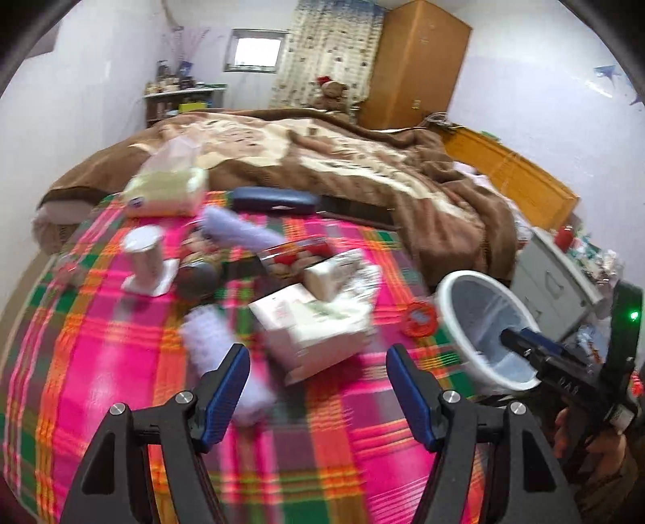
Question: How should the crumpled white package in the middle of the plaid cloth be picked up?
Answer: Gently, without squeezing it hard.

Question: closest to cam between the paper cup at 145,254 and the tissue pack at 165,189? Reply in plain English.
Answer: The paper cup is closer.

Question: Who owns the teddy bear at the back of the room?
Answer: The photo can't tell us that.

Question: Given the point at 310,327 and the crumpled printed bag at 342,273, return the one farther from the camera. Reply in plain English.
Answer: That's the crumpled printed bag.

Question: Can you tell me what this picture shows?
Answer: A robot's gripper reaches toward assorted small items on a bright plaid cloth in a bedroom, with a brown patterned quilt, a bin and a wooden cabinet beyond.

